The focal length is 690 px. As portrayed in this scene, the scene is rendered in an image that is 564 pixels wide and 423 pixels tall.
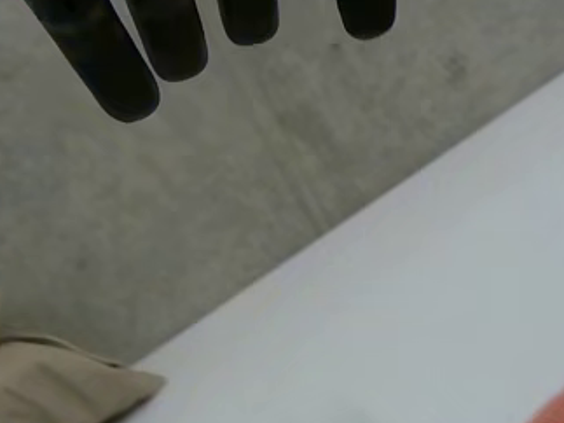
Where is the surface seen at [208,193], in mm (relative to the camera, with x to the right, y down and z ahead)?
(-66, -16, 649)

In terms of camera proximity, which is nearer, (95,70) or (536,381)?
(95,70)

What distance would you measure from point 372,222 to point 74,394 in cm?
29.1

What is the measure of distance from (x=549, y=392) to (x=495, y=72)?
530 mm

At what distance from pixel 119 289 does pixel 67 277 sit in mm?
45

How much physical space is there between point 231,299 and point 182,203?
0.102 metres

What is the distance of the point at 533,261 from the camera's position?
390 mm

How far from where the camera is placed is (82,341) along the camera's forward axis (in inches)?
24.64

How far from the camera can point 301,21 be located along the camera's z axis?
662mm

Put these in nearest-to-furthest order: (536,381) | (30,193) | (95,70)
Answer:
1. (95,70)
2. (536,381)
3. (30,193)

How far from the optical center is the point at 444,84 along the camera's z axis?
720 mm

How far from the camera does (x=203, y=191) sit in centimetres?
64.8

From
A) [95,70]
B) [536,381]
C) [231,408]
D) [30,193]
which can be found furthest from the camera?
[30,193]

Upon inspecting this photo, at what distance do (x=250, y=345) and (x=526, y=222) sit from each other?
22.2cm

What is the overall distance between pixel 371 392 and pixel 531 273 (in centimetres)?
11.4

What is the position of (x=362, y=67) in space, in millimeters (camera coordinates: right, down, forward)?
(81, -143, 687)

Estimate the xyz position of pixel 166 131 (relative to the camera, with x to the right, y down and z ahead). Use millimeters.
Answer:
(-101, -70, 631)

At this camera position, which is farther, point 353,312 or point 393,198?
point 393,198

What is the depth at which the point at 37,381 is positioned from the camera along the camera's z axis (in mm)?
473

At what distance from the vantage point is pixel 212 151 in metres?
0.647

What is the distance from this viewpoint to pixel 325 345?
443mm

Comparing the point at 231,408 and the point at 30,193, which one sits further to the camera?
the point at 30,193

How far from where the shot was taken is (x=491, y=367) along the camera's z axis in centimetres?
31.7
